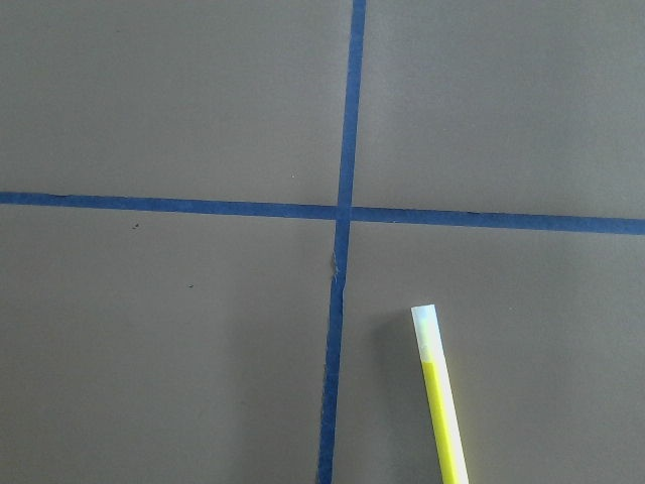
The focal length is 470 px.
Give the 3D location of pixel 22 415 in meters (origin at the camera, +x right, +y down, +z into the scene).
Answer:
(-0.230, 0.134, 0.354)

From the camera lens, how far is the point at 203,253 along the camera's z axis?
34.5 cm

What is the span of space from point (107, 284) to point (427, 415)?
252 millimetres

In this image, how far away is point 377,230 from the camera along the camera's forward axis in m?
0.327

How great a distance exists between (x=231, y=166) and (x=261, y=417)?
0.598 ft

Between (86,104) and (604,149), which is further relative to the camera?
(86,104)

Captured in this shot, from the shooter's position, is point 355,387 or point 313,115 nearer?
point 355,387

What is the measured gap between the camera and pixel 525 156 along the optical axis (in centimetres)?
31.6

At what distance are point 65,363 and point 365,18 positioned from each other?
13.52 inches

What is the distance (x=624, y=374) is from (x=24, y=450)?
16.82 inches

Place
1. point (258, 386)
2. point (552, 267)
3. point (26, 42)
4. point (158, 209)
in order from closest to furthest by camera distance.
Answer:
point (552, 267) → point (258, 386) → point (158, 209) → point (26, 42)

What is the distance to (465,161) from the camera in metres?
0.322

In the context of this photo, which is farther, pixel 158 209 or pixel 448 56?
pixel 158 209

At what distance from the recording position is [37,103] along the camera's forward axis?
381mm

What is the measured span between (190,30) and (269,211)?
6.27 inches

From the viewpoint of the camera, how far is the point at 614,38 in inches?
12.40

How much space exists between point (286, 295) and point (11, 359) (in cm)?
22.5

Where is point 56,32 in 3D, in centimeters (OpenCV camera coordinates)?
(-22.1, -17.2, 38.5)

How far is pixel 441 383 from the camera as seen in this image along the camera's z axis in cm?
29.9

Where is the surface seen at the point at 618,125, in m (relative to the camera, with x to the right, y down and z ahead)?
(0.196, -0.077, 0.309)

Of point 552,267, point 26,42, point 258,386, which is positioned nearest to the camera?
point 552,267

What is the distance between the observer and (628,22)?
0.315 metres

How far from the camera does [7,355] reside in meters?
0.362
